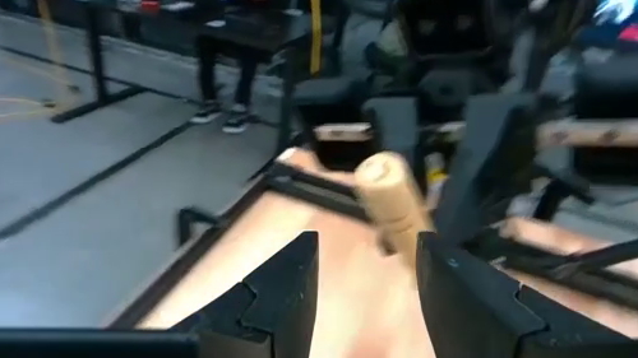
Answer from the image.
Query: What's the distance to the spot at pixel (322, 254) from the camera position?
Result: around 0.659 m
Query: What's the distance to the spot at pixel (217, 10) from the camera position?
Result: around 2.320 m
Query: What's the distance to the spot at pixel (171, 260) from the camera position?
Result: around 0.581 m
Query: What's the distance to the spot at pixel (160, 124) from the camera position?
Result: around 2.924 m
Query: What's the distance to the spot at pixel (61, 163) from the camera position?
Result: around 2.338 m
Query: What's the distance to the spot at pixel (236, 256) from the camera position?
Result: around 0.628 m
